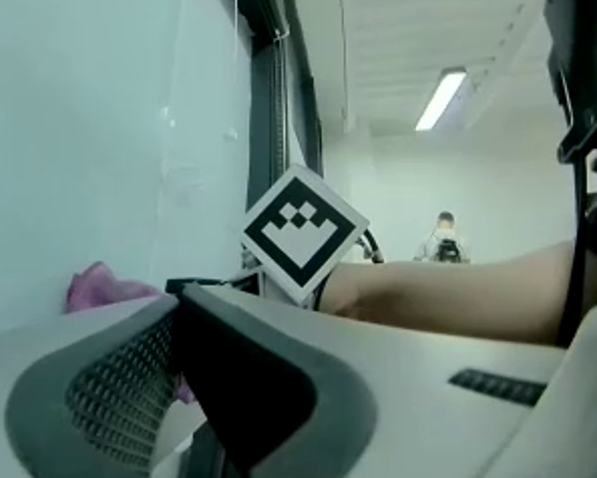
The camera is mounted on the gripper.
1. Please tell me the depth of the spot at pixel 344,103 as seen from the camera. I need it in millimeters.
Roughly 3011 mm from the viewpoint.
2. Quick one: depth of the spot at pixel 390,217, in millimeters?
Close to 4023 mm.
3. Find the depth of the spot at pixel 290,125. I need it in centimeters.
81 cm or so.
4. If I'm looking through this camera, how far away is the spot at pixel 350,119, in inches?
Roughly 136 in.
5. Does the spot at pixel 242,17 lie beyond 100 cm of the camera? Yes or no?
No.
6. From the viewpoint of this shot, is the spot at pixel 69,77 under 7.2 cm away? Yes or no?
No.
